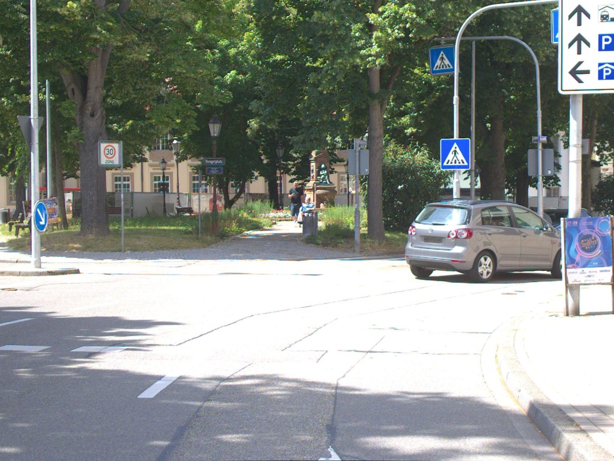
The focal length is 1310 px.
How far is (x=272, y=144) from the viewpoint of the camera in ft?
243

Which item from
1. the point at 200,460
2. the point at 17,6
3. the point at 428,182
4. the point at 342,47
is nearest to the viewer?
the point at 200,460

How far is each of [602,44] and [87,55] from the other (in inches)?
867

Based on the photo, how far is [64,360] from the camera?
42.3ft

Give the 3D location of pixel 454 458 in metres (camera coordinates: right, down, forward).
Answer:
(0.91, 1.39, 8.12)

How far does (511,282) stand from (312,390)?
1482 centimetres

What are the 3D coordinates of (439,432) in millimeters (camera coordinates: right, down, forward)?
(907, 1375, 9009)

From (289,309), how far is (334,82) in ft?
63.4

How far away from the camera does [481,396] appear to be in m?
10.8

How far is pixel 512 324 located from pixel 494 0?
2318cm

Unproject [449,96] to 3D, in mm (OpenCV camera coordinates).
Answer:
(5292, -4944, 48748)

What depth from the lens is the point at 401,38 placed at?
119ft

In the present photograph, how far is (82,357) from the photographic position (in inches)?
516

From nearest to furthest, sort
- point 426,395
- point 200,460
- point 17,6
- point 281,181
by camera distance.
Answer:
point 200,460 < point 426,395 < point 17,6 < point 281,181

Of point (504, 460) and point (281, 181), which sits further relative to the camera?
point (281, 181)

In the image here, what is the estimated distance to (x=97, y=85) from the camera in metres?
38.3

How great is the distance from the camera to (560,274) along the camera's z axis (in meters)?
28.0

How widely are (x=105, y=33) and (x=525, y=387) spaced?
2661 centimetres

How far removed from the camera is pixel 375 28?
41.2 m

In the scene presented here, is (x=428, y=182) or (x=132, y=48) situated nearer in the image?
(x=132, y=48)

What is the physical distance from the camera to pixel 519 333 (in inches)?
596

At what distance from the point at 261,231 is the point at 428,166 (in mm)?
6470

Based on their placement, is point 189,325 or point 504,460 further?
point 189,325
